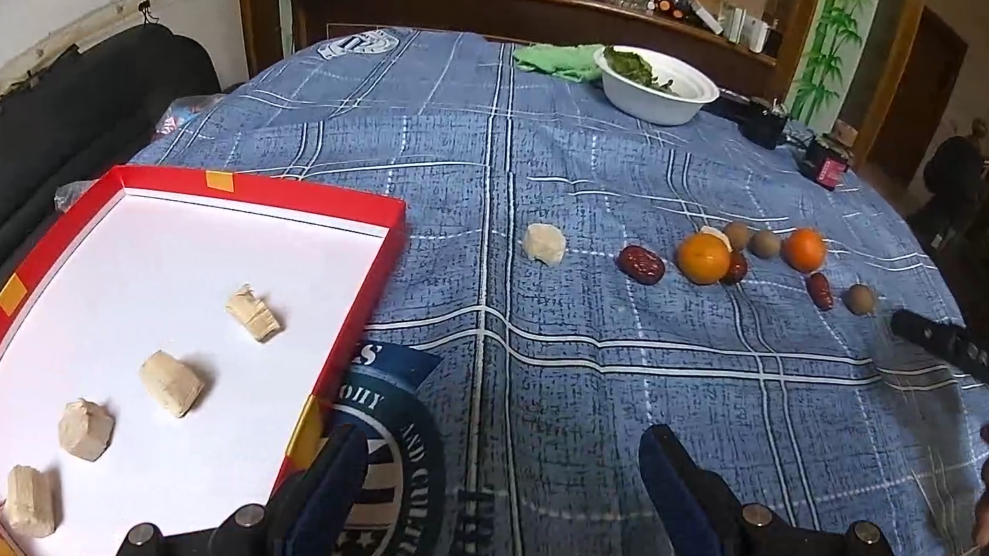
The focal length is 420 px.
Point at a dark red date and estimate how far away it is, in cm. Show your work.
Pixel: (636, 262)
Opposite edges: (620, 252), (662, 277)
Apparent size = sqrt((662 - 620)**2 + (277 - 252)**2) = 49 px
Physical size ~ 2.7 cm
Depth = focal length * physical size / apparent size = 420 * 2.7 / 49 = 23.1 cm
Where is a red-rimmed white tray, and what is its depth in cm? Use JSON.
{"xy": [140, 268], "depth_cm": 18.3}
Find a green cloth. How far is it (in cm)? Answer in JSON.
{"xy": [575, 64], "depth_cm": 47.5}
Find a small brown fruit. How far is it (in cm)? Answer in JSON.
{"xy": [765, 243], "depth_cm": 25.6}
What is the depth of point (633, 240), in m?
0.24
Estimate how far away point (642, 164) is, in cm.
31.4
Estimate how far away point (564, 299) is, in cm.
21.3
